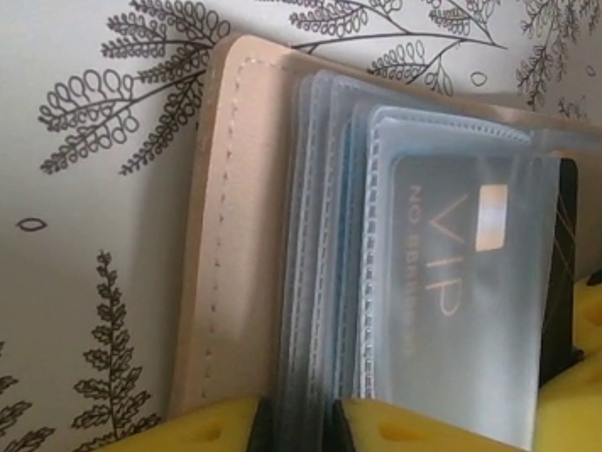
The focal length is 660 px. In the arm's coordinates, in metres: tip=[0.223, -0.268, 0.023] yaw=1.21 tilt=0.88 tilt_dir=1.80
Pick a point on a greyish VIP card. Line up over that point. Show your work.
Greyish VIP card: pixel (462, 288)
Going straight down, the gripper lands at: (302, 426)
Error right in the picture ~ 0.027 m
Error up in the picture ~ 0.017 m
Picture right, in the arm's axes = (cos(yaw), sin(yaw)) = (cos(1.21), sin(1.21)) = (0.353, 0.936)
Picture up, in the arm's axes = (-sin(yaw), cos(yaw)) = (-0.936, 0.353)
Move = error right * picture right + error up * picture up = 0.027 * (0.353, 0.936) + 0.017 * (-0.936, 0.353) = (-0.006, 0.031) m
Goal = tip + move = (0.223, -0.268) + (-0.006, 0.031) = (0.217, -0.237) m
Distance to move = sqrt((-0.006)**2 + 0.031**2) = 0.032 m
Lined up to begin with (within 0.02 m)? 0.032 >= 0.02, so no
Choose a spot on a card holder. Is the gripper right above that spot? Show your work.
Card holder: pixel (203, 237)
Going straight down, the gripper lands at: (302, 426)
Error right in the picture ~ -0.011 m
Error up in the picture ~ 0.027 m
Picture right, in the arm's axes = (cos(yaw), sin(yaw)) = (cos(1.21), sin(1.21)) = (0.353, 0.936)
Picture up, in the arm's axes = (-sin(yaw), cos(yaw)) = (-0.936, 0.353)
Move = error right * picture right + error up * picture up = -0.011 * (0.353, 0.936) + 0.027 * (-0.936, 0.353) = (-0.029, -0.001) m
Goal = tip + move = (0.223, -0.268) + (-0.029, -0.001) = (0.194, -0.269) m
Distance to move = sqrt((-0.029)**2 + (-0.001)**2) = 0.029 m
Lined up (within 0.02 m)? 0.029 >= 0.02, so no
